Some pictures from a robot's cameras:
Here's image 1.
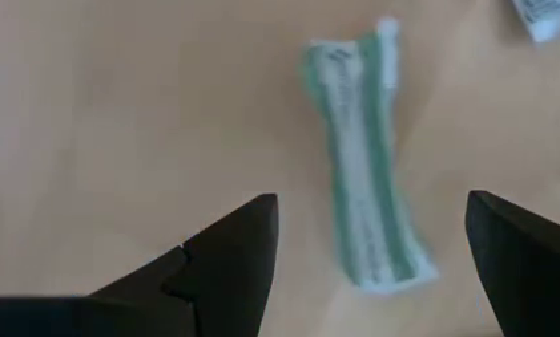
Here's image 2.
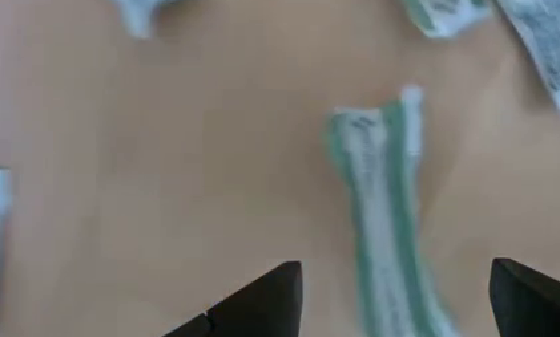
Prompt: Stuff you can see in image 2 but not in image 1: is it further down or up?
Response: Up

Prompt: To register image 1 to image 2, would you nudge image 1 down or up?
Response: Down

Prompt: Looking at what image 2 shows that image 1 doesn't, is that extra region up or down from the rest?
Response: Up

